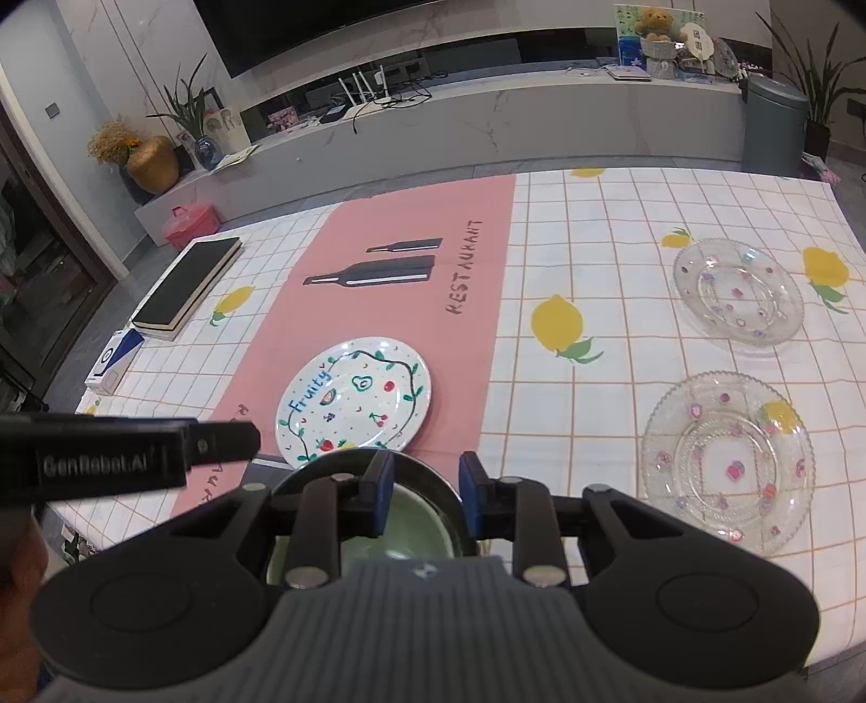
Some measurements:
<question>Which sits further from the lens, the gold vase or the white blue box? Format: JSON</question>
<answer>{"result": "gold vase"}</answer>
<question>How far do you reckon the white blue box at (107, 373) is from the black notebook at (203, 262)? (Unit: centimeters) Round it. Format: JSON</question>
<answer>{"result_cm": 26}</answer>
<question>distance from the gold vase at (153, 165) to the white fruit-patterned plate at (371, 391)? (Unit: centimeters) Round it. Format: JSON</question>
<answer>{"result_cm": 232}</answer>
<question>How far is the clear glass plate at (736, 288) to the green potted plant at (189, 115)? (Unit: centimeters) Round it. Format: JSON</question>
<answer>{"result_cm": 231}</answer>
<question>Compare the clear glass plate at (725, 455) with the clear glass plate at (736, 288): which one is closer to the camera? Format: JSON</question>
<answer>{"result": "clear glass plate at (725, 455)"}</answer>
